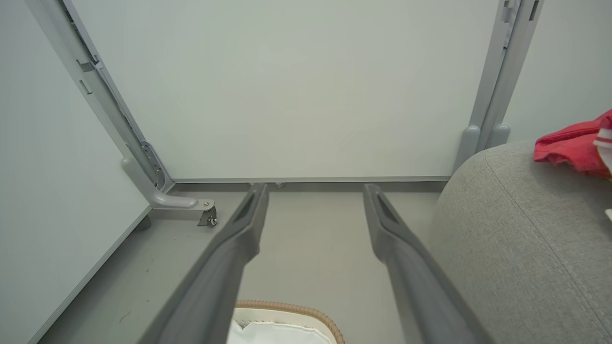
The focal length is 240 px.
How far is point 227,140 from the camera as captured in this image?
2.221 ft

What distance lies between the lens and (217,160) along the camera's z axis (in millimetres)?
727

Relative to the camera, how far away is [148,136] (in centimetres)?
70.6

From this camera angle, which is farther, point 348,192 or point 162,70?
point 348,192

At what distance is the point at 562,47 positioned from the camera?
1.399ft

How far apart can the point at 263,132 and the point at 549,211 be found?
0.569 m

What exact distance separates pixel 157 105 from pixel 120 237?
1.194 ft

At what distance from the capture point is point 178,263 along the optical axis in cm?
61.5

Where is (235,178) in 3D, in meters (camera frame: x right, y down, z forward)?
(-0.226, 0.021, 0.764)

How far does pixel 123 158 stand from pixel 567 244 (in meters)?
0.833

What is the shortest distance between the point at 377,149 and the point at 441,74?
8.73 inches

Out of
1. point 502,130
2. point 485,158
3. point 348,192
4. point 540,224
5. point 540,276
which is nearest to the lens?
point 540,276

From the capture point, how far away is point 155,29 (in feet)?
1.702

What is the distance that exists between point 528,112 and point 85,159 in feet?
3.311

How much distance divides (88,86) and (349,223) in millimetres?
723

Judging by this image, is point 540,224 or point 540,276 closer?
point 540,276

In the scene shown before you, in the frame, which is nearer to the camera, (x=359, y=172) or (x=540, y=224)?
(x=540, y=224)

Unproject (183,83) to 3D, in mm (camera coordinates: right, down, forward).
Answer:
(-306, -223, 590)

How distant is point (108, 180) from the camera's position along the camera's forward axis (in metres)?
0.577

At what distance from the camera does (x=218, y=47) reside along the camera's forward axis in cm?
52.7

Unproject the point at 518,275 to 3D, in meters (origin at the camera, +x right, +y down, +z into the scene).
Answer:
(0.205, 0.100, 0.219)

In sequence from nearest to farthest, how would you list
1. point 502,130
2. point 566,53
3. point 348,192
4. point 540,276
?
point 540,276
point 566,53
point 502,130
point 348,192

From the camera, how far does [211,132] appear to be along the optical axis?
2.192 ft
